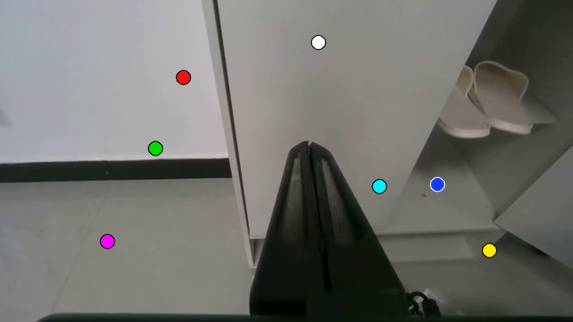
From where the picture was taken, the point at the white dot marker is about 25.5cm away.
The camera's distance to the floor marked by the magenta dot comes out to 65.2cm.
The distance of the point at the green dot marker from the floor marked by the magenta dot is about 23.3cm.
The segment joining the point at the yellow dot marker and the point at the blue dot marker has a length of 21.8cm.
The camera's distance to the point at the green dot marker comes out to 70.0cm.
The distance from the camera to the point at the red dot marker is 57.6cm.
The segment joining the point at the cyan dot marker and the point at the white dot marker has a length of 23.5cm.
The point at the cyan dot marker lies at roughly 41.6cm from the camera.
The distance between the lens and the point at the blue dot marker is 60.4cm.
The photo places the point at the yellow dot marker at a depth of 65.7cm.
